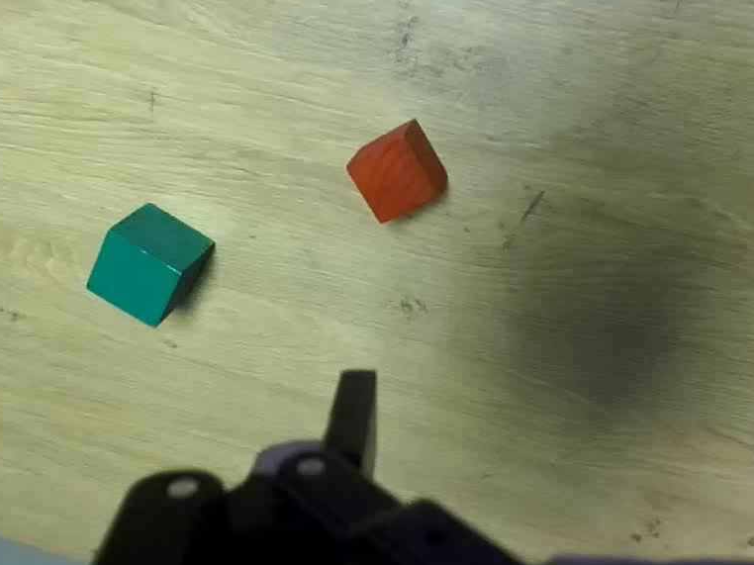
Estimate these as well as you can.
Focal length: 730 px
1. For a person standing opposite the camera and facing it, which side of the red-orange block at pixel column 395, row 165 is the green block at pixel column 152, row 254 on from their point of view, right or left?
Right.
2. Panning which way, left or right, would be sensible if you want the green block at pixel column 152, row 254 centred in the shot?
Left.
